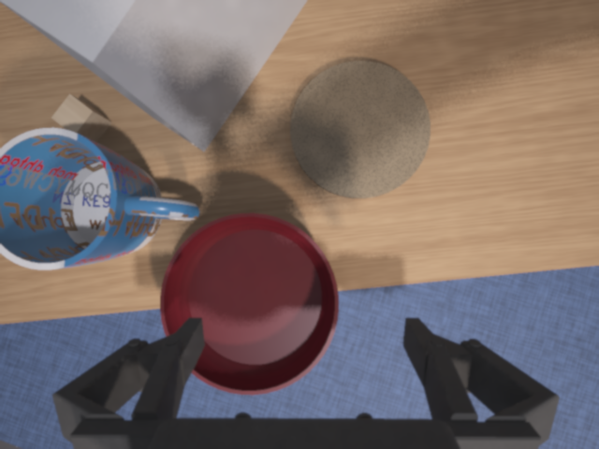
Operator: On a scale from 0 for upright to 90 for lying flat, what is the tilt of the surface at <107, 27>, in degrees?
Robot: ~90°
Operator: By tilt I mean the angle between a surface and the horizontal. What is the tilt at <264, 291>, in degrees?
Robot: ~0°
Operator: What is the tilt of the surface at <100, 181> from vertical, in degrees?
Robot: ~90°
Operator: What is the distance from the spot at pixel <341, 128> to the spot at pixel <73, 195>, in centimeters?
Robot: ~19cm
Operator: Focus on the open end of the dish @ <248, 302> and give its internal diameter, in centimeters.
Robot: ~10cm
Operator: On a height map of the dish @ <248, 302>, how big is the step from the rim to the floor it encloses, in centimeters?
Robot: ~2cm
